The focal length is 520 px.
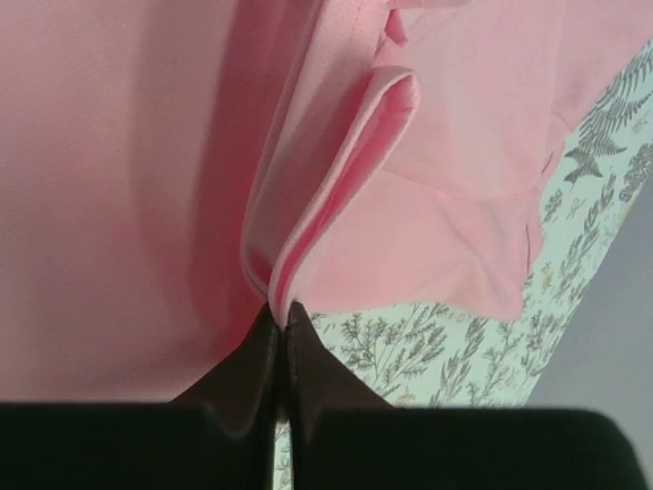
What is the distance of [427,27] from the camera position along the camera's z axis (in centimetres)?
21.7

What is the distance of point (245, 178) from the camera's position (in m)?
0.18

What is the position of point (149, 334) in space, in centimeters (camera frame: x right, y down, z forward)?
(-6.5, 3.3, 18.6)

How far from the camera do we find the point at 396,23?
7.91 inches

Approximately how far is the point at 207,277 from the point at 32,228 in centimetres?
6.3

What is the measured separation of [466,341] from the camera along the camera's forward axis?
37.6cm

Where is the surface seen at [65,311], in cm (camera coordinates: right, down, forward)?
(-8.6, 2.2, 16.5)

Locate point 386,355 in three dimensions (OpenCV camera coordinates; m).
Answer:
(0.036, 0.069, 0.326)

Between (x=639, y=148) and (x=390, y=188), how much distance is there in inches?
10.44

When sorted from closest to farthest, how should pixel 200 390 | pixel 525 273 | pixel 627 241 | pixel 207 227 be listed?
pixel 200 390
pixel 207 227
pixel 525 273
pixel 627 241

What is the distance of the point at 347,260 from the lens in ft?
0.80

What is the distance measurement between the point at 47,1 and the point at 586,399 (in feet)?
1.62

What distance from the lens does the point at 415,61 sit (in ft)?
0.71

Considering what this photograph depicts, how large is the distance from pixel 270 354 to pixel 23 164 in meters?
0.09

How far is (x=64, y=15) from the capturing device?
0.433 ft

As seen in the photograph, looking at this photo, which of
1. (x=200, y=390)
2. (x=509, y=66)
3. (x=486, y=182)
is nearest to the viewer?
(x=200, y=390)

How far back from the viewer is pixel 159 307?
0.18 m

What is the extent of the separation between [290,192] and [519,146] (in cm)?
19.7

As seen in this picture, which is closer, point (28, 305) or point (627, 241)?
point (28, 305)

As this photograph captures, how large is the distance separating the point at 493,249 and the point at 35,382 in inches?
9.64

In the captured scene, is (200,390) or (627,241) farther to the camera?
(627,241)

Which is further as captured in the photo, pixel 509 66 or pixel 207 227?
pixel 509 66

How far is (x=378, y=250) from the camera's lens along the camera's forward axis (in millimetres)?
255
